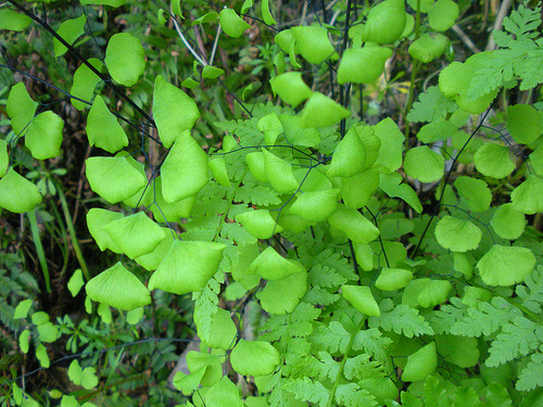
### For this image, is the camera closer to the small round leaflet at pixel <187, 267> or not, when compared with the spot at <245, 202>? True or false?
true

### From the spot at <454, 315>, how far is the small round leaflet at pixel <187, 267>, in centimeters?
8.9 cm

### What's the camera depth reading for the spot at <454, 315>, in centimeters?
12.9 cm

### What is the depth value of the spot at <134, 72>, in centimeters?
11.8 cm

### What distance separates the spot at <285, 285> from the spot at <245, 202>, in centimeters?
3.0 cm

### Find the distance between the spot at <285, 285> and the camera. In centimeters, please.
12.6 cm

